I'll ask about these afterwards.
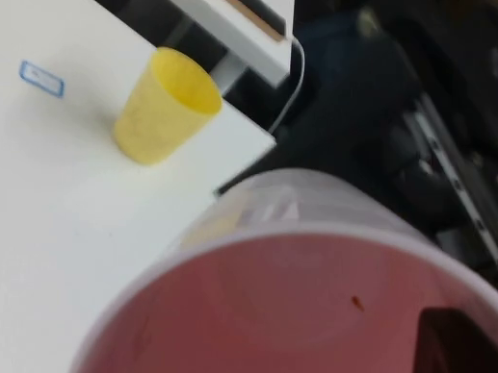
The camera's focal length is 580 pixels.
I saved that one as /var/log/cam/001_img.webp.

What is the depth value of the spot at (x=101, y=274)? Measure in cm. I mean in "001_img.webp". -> 43.2 cm
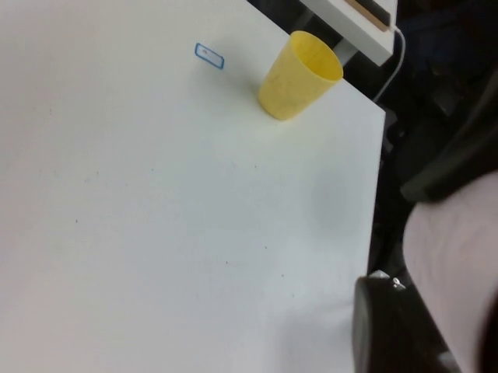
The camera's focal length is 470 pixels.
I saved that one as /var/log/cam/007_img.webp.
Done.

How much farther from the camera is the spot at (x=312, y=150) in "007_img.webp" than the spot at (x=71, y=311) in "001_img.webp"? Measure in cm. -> 21.3 cm
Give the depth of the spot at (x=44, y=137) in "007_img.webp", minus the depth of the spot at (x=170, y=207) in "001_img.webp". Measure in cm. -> -17.5 cm
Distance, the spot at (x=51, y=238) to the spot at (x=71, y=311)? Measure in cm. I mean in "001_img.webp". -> 6.1 cm
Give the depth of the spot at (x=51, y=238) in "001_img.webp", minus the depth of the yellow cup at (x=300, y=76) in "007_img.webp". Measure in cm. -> -10.5 cm
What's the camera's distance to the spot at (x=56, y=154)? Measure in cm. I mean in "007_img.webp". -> 37.1 cm
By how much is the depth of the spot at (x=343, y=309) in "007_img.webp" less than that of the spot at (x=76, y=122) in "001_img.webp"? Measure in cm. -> 8.4 cm
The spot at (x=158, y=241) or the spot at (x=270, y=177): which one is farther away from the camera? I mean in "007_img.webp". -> the spot at (x=270, y=177)
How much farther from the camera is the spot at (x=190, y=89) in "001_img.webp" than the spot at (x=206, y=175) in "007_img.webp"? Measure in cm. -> 10.3 cm
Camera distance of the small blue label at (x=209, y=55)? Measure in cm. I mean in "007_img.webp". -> 59.5 cm
